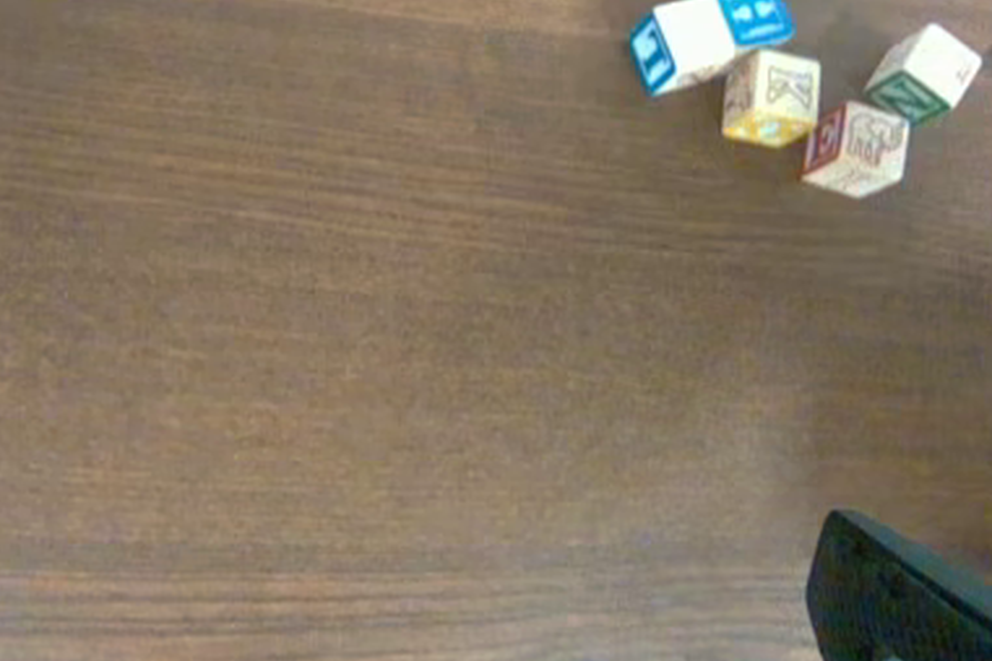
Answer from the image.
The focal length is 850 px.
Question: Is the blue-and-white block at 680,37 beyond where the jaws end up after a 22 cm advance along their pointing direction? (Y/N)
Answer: Y

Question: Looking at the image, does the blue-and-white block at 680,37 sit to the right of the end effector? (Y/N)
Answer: Y

